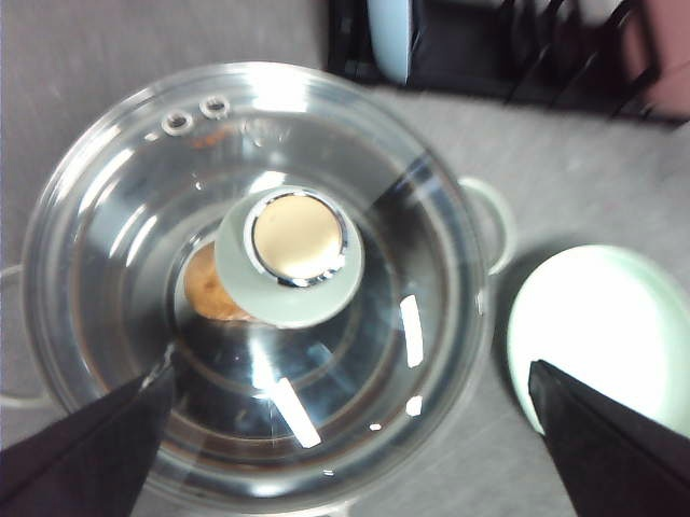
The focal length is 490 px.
camera-to-surface at (180, 324) minus camera-to-surface at (301, 283)? 0.136 m
Looking at this photo, what's the depth of the surface at (4, 121)? 0.387 m
what depth is the surface at (10, 251) at 0.362 m
Give the depth of the surface at (474, 406) relative to the camera. 0.415 m
With the surface at (439, 403) as zero, what's the depth of the surface at (507, 220)? 0.060 m
If you stretched a string from the surface at (439, 403) straight to the surface at (4, 121), how long would it be? 0.393 m
I'm wondering how far the surface at (180, 324) is from the surface at (301, 283). 0.173 m
